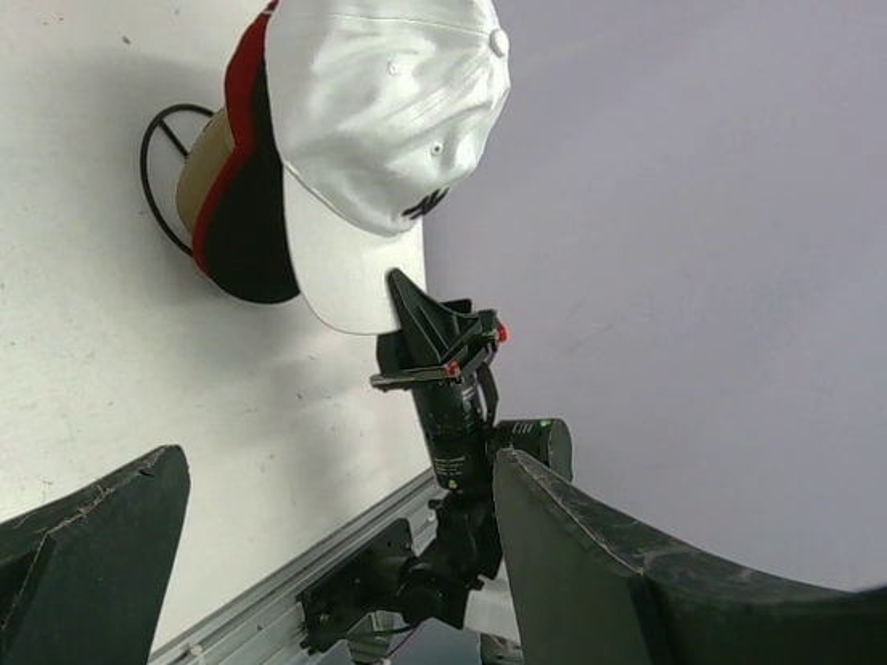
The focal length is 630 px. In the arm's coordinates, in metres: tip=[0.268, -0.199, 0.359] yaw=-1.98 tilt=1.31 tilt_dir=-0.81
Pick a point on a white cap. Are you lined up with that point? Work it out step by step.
White cap: at (389, 89)
Where the gripper would land, going straight down: left of the picture
Offset right in the picture ≈ 0.166 m
Offset up in the picture ≈ 0.246 m
Picture right, in the arm's axes = (cos(yaw), sin(yaw)) = (cos(-1.98), sin(-1.98)) = (-0.398, -0.917)
Picture up, in the arm's axes = (-sin(yaw), cos(yaw)) = (0.917, -0.398)
Move = offset right × picture right + offset up × picture up = 0.166 × (-0.398, -0.917) + 0.246 × (0.917, -0.398) = (0.160, -0.250) m
Goal = tip + move = (0.268, -0.199) + (0.160, -0.250) = (0.428, -0.449) m
Length of the move = √(0.160² + (-0.250)²) = 0.297 m
Lined up (within 0.02 m)? 0.297 ≥ 0.02, so no
